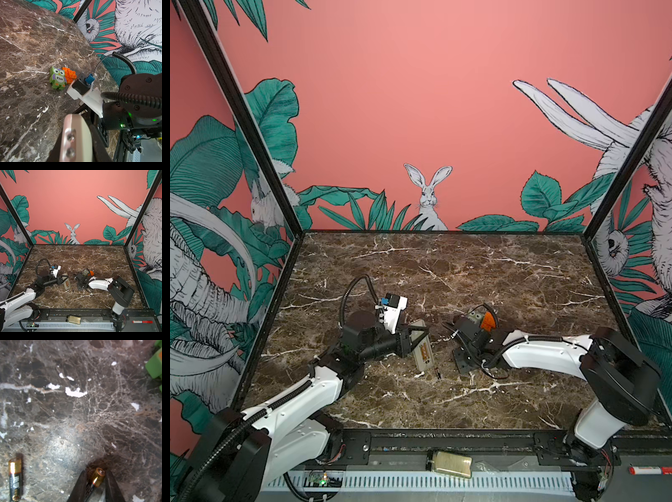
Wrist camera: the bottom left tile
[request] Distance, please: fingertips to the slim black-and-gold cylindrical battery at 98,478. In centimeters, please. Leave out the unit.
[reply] 0.7
